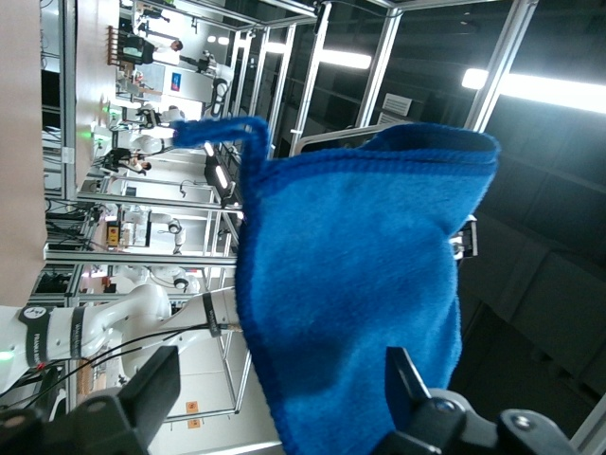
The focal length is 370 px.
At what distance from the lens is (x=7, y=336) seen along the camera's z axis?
71.6 centimetres

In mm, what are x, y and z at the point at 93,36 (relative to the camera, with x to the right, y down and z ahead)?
(-1140, -1045, 1950)

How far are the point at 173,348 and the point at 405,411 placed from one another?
9.2 centimetres

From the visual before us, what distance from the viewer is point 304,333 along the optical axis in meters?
0.163

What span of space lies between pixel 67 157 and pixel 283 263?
1.925 m

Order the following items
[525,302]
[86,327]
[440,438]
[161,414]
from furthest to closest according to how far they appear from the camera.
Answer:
[525,302]
[86,327]
[161,414]
[440,438]

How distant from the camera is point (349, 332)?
0.171 m

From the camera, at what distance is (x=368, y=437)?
6.93 inches

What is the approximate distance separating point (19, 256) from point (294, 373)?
116.1 cm

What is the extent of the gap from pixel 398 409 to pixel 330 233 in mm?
74

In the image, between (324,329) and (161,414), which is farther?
(324,329)

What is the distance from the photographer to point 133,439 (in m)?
0.087

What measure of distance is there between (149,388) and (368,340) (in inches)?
3.82

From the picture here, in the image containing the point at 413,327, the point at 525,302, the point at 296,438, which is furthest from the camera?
the point at 525,302

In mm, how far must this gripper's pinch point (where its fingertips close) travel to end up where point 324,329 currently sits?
26

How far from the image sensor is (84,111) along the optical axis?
1871 mm

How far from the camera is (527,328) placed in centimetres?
225.4

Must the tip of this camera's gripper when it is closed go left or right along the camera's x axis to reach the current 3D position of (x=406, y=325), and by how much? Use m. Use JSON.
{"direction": "right", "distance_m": 0.061}

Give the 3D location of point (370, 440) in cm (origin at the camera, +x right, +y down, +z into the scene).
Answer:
(3.1, 10.1, 17.6)

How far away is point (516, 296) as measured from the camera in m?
2.315

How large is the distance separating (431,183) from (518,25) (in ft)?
3.138

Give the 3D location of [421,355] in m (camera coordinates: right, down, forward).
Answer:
(0.060, 0.064, 0.188)

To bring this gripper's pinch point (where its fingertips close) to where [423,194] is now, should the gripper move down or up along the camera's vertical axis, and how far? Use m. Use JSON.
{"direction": "up", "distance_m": 0.080}

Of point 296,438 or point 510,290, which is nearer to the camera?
point 296,438

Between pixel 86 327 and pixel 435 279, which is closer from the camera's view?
pixel 435 279

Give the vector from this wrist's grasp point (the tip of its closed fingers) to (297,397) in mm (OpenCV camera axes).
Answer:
(7, 11, -3)

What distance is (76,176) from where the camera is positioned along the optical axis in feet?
5.792
